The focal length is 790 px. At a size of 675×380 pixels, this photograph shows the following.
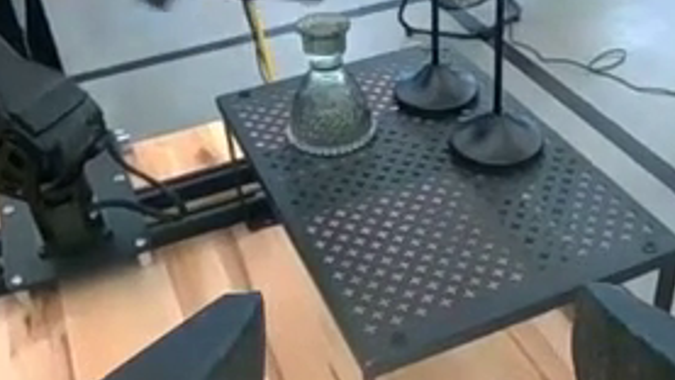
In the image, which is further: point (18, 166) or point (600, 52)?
point (600, 52)

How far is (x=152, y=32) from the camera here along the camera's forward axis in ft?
9.966

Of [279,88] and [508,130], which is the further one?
[279,88]

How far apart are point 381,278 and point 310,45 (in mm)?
178

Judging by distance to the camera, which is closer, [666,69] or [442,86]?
[442,86]

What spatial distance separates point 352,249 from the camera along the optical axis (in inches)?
19.88

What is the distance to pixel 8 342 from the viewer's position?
65.1cm

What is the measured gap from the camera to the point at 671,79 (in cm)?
249.1

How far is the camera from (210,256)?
2.349ft

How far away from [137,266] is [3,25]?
591 millimetres

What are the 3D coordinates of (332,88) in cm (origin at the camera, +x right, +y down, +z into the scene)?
(-0.3, -7.3, 57.4)

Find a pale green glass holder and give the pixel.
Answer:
(327, 103)

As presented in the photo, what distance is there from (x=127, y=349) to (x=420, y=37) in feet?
7.677

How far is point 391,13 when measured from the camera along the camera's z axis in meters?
2.961

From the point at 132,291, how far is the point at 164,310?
1.63 inches

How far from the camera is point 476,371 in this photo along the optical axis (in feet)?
1.931

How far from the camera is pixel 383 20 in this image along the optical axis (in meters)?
2.930

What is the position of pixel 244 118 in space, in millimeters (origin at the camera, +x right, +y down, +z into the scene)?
(-74, -58, 641)
